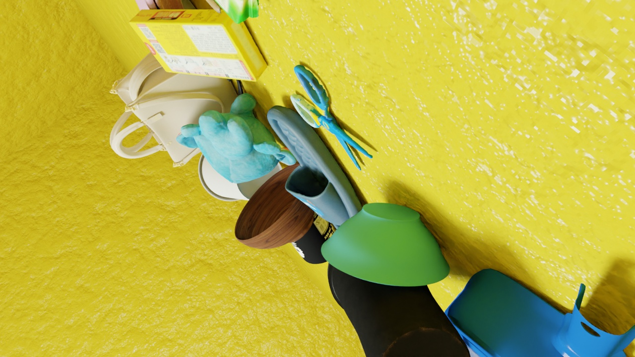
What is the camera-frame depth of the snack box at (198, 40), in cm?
50.2
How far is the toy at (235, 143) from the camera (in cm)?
64.4
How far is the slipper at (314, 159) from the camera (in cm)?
56.1
